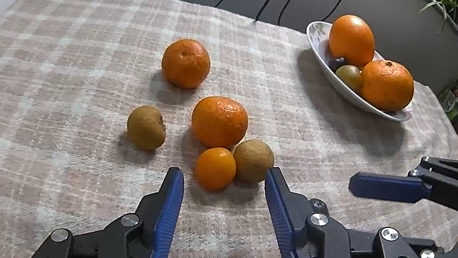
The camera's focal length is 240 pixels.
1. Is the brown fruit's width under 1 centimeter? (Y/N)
N.
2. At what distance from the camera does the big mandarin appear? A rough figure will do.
15 centimeters.
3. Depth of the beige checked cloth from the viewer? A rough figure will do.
15 centimeters.
